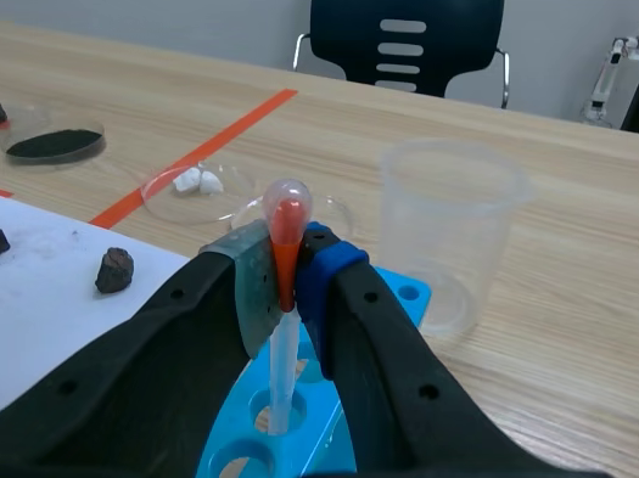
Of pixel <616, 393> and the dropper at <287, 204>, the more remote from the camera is pixel <616, 393>.
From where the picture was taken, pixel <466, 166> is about 275 millimeters away.
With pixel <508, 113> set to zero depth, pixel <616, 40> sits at 899 millimeters.
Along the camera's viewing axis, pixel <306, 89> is 593 millimeters out.
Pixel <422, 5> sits 1095 millimeters from the camera.
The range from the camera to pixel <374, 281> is 94 millimeters.
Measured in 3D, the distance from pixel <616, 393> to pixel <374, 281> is 229 millimeters.
